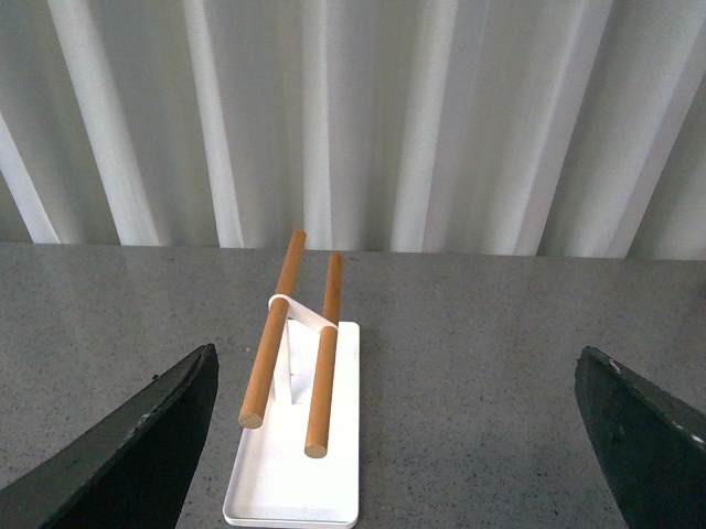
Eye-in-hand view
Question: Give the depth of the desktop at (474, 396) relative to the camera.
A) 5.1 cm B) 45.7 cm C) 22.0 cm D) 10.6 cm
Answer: B)

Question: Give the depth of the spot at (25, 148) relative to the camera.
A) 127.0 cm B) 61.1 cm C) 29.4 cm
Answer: B)

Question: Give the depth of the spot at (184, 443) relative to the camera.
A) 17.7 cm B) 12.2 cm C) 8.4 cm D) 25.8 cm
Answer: C)

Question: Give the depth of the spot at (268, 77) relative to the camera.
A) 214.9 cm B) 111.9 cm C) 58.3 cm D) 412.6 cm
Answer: C)

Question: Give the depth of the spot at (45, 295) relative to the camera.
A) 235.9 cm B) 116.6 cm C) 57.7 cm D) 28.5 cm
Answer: C)

